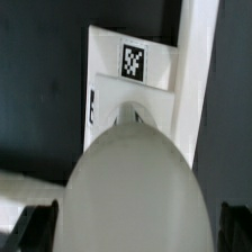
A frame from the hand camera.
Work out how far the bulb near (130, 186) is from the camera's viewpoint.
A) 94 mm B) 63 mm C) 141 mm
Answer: B
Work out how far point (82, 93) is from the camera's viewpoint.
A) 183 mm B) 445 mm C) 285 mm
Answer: A
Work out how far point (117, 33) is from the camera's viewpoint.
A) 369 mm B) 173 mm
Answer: B
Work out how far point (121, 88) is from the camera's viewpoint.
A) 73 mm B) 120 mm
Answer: B
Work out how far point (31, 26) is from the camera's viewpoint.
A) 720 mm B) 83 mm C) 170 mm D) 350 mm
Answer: C
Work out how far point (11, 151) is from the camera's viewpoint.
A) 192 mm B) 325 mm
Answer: A
